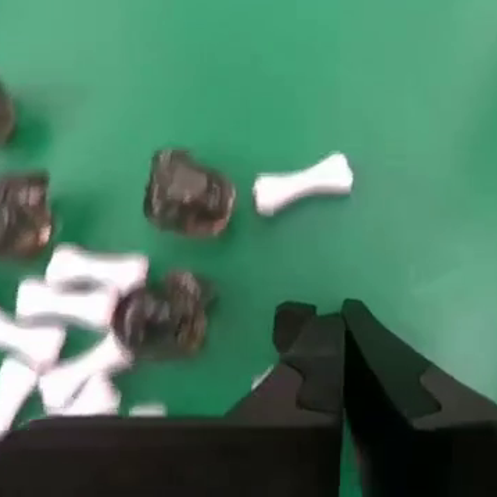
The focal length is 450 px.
Query: If you packed items into a bag while scanning the picture left to right, would the dark skull seen at (x=164, y=315) go in after the white bone seen at (x=303, y=183)? Format: JSON
Result: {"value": "no"}
Query: Tapping the white bone seen at (x=303, y=183) on its left side as the camera sees it: will that move the white bone seen at (x=303, y=183) away from the dark skull seen at (x=164, y=315)? Format: JSON
Result: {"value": "yes"}
